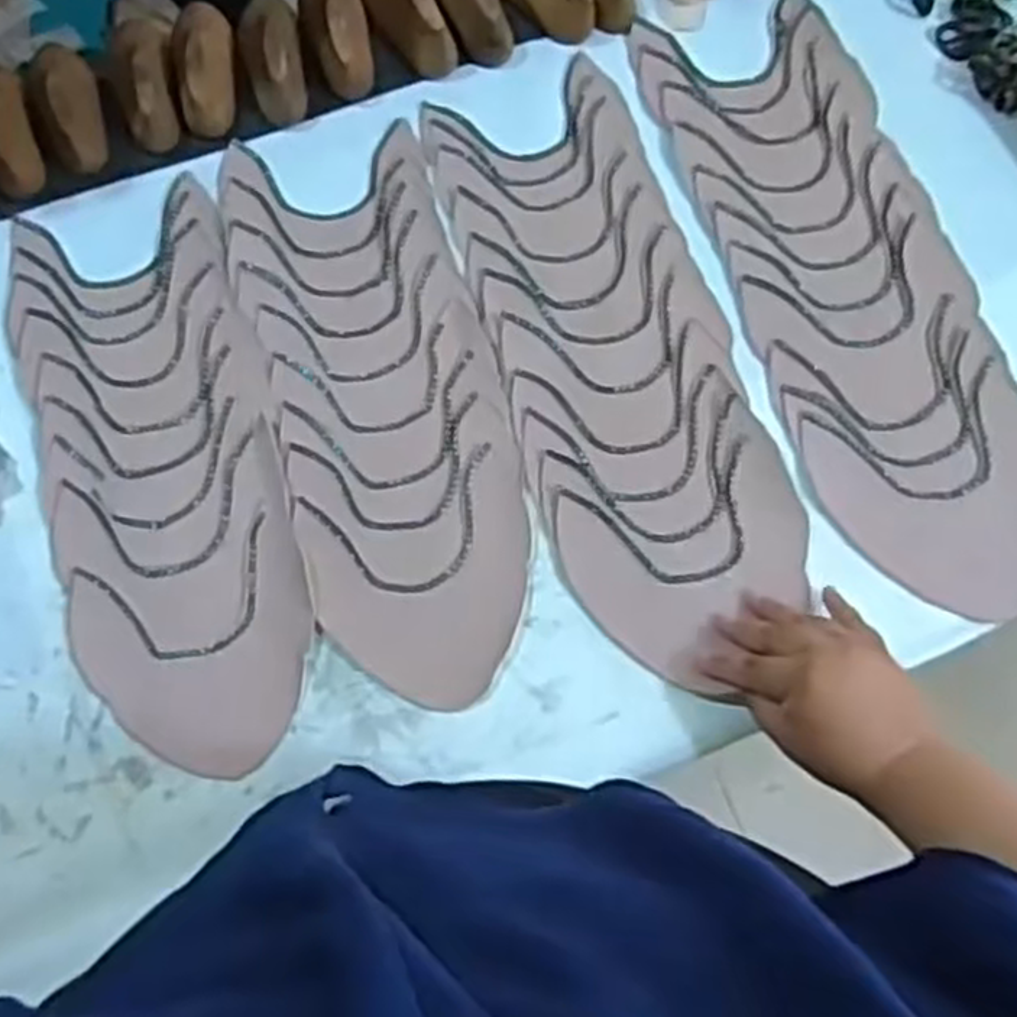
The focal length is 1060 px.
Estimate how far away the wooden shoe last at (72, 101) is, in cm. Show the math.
Edges: (53, 44), (80, 174)
Actual span ~ 10.9 cm
Span in the image = sqrt((80 - 53)**2 + (174 - 44)**2) = 133 px
Depth = focal length * actual span / span in the image = 1060 * 10.9 / 133 = 86.9 cm
